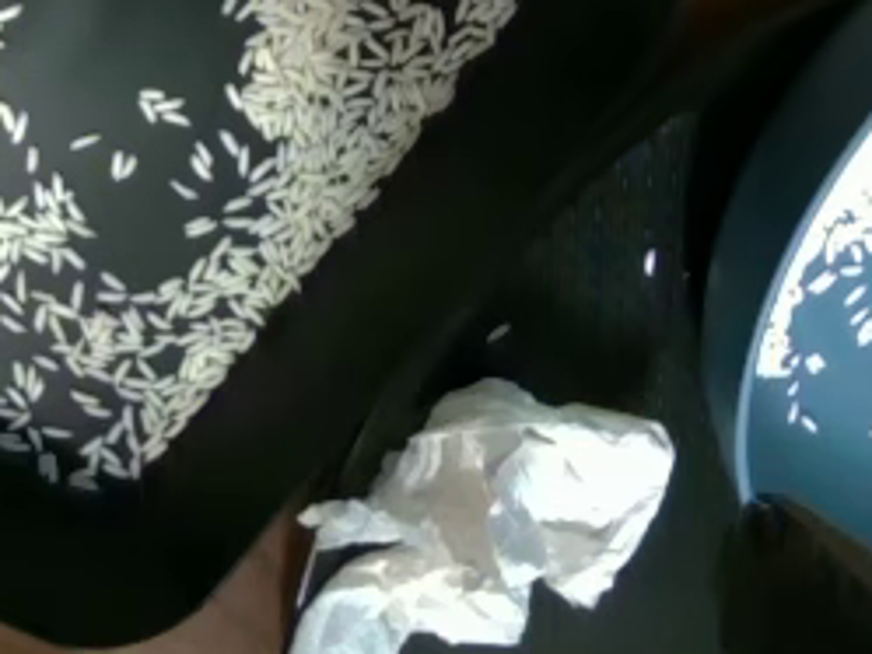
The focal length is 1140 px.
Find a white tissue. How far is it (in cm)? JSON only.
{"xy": [513, 498], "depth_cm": 24.1}
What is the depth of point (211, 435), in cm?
25.1
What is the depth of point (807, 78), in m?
0.247
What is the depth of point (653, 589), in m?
0.297
